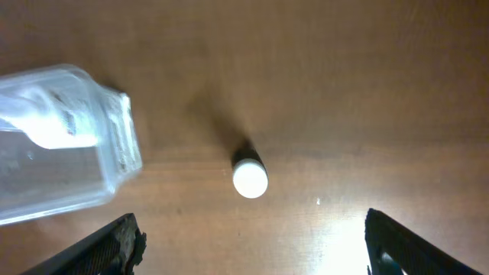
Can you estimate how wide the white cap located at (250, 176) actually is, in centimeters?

About 3.2 cm.

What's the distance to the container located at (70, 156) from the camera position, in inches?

It's 13.2 in away.

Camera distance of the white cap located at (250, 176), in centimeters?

About 23.1 cm from the camera.

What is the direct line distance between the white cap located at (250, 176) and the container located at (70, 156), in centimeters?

I get 26.2 cm.

